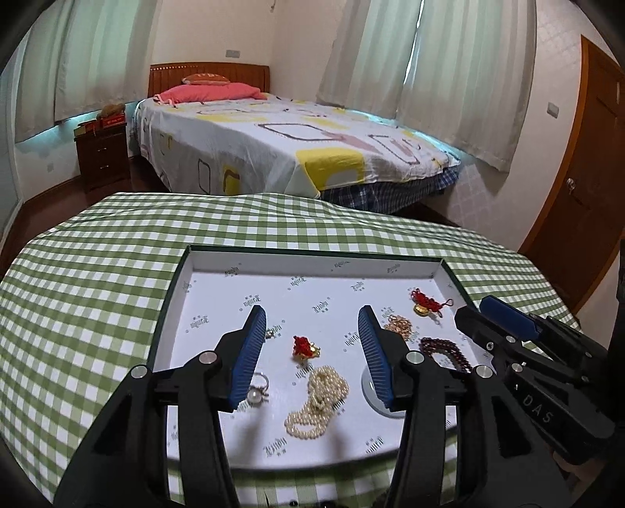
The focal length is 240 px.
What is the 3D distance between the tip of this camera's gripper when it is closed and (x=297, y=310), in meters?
0.115

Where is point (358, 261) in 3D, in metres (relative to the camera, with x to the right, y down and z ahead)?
(0.055, 0.011, 0.284)

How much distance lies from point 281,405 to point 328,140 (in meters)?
0.621

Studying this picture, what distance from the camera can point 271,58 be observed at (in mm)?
2073

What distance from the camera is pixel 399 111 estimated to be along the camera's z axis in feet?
4.869

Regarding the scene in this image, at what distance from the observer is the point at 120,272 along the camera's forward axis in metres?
0.227

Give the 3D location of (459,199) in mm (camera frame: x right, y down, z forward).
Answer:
(1047, -374, 1468)

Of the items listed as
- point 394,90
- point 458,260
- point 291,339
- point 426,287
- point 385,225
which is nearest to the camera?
point 291,339

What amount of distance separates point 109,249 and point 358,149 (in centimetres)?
60.2

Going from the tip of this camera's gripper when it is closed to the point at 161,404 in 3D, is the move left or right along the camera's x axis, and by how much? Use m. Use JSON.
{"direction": "left", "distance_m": 0.053}

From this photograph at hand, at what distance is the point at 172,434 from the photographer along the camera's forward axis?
0.118m

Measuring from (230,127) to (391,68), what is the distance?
1.471 metres

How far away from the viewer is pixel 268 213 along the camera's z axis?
37.6 cm

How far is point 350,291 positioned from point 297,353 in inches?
4.25

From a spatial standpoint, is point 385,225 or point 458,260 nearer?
point 458,260

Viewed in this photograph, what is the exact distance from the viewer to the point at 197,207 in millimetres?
353

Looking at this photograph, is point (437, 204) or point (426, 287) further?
point (437, 204)

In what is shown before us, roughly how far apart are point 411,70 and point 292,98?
4.238 feet

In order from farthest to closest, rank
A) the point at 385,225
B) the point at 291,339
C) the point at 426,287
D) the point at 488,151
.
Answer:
the point at 488,151 > the point at 385,225 > the point at 426,287 > the point at 291,339

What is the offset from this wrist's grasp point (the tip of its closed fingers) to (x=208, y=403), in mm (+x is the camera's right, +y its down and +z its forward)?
(-30, 9, -76)

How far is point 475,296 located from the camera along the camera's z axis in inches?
12.22

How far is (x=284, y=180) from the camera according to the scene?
466 mm

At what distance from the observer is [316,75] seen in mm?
1844

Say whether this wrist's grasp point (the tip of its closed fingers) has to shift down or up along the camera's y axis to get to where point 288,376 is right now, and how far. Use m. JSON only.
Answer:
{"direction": "down", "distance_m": 0.070}

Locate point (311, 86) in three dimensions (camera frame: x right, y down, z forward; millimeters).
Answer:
(-9, -1596, 1935)

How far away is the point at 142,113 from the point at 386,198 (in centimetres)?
178.9

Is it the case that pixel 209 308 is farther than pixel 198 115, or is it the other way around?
pixel 198 115
